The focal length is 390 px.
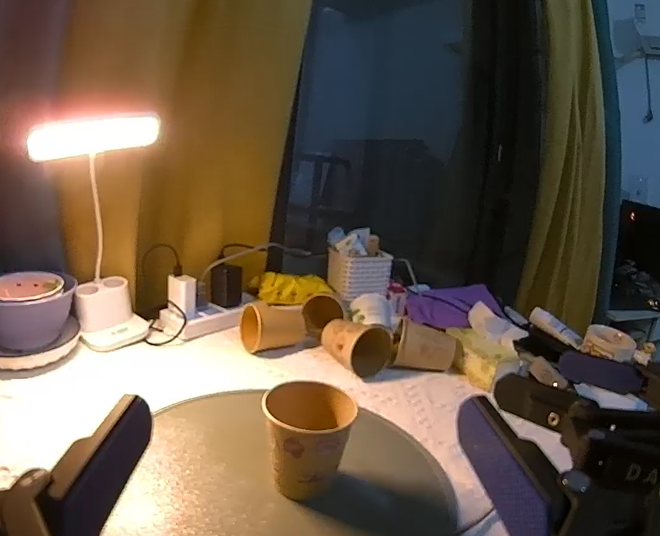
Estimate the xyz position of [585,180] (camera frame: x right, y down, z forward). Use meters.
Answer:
(0.847, -0.302, 1.039)

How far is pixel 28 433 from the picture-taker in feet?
0.841

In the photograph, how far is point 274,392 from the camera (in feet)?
0.941

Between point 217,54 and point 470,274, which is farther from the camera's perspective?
point 470,274

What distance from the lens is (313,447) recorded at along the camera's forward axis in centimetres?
24.4

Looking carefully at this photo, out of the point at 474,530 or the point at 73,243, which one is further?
the point at 73,243

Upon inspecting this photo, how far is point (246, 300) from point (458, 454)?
0.432 metres

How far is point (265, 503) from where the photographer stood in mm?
258

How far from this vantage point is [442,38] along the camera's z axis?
3.583 feet

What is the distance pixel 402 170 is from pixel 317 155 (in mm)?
336

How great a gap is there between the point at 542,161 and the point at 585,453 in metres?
1.217

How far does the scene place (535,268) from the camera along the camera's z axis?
1124 mm

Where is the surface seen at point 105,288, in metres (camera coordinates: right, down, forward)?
(-0.323, 0.026, 0.487)

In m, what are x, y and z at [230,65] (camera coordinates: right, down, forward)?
(-0.146, -0.315, 0.518)

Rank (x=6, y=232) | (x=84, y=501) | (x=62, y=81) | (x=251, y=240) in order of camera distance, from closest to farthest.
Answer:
(x=84, y=501) < (x=62, y=81) < (x=6, y=232) < (x=251, y=240)

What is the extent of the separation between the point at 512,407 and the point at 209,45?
0.597 meters

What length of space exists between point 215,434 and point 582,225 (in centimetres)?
122.3

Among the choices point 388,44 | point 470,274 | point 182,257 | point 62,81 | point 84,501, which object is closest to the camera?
point 84,501

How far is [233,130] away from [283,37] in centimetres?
17.7

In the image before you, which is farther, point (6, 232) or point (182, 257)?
point (182, 257)

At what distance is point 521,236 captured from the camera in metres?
1.154

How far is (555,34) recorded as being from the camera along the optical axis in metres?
0.926

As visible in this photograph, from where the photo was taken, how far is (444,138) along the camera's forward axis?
120.4 cm
